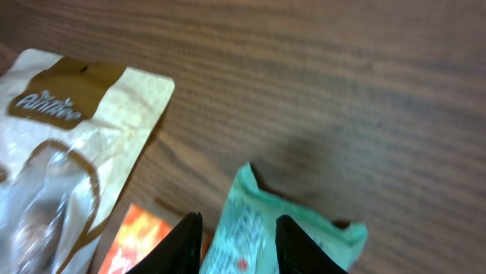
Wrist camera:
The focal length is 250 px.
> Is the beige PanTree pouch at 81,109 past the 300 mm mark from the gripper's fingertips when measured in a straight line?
no
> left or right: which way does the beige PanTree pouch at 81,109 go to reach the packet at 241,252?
right
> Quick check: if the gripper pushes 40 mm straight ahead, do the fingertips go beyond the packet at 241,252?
yes
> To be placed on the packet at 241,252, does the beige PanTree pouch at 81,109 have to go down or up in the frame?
down
